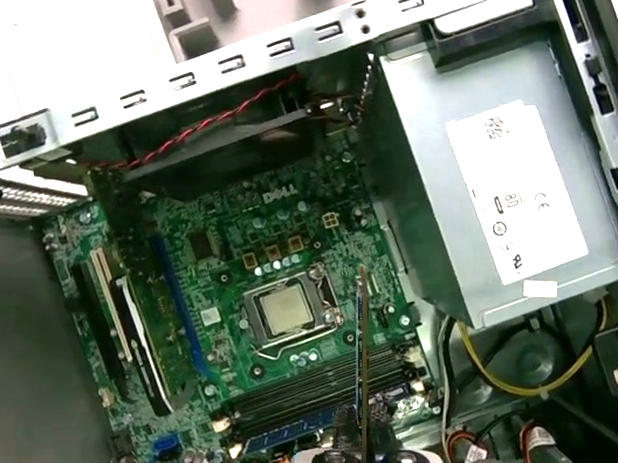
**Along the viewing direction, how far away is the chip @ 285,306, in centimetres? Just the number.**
34.7

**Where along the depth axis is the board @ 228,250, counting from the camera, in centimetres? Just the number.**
35.5

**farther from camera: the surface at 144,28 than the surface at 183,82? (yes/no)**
yes

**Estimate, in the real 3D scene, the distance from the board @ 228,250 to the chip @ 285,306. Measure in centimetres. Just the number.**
6.0

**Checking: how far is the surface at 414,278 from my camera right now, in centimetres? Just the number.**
34.1

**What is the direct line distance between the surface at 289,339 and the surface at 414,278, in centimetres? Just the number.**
10.4

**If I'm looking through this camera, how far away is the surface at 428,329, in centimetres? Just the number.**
35.6

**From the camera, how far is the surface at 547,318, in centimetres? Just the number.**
35.4

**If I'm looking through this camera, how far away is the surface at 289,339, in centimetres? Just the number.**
34.8

